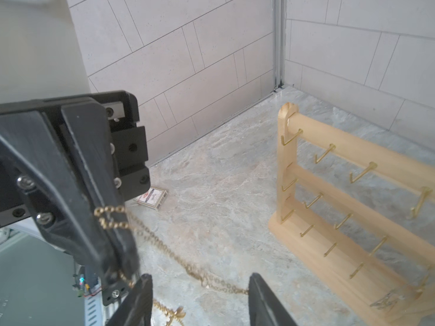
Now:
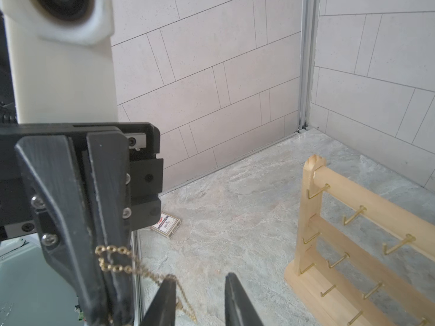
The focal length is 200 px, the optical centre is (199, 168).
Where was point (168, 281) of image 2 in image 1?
on the gripper
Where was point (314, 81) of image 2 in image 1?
[287, 36]
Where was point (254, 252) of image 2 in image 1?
[240, 209]
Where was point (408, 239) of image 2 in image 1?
[371, 167]
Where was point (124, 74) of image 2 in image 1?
[86, 43]
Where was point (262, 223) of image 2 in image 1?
[245, 183]
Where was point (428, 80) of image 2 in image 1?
[393, 22]
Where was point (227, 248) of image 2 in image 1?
[214, 210]
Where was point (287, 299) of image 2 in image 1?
[272, 246]
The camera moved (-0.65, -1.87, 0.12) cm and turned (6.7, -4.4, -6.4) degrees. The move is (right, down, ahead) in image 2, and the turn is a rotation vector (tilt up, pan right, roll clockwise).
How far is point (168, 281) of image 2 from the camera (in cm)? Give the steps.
Same point in image 1: it moves with the camera, so can't triangulate
Depth ≈ 8.7 cm
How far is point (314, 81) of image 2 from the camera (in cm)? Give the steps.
Same point in image 1: (287, 36)
Lens distortion: small, but non-square pixels can throw off triangulation
Depth ≈ 70.0 cm
